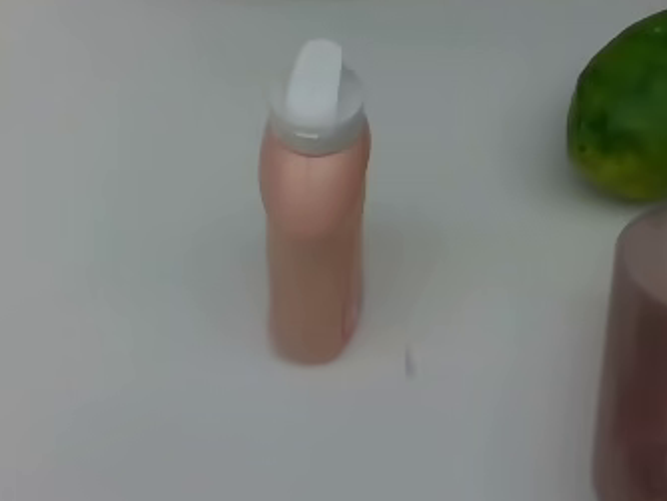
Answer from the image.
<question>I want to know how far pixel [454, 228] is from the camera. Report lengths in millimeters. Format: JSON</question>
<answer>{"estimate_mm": 447}</answer>
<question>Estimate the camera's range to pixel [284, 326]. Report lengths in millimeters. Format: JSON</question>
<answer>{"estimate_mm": 399}</answer>
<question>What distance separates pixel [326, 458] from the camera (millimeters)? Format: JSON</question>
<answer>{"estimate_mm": 391}</answer>
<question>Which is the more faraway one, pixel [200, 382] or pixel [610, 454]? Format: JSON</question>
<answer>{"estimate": "pixel [200, 382]"}</answer>
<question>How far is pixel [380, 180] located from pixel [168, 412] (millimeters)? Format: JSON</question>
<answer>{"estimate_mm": 123}</answer>
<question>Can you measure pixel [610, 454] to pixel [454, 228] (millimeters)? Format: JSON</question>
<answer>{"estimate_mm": 125}</answer>
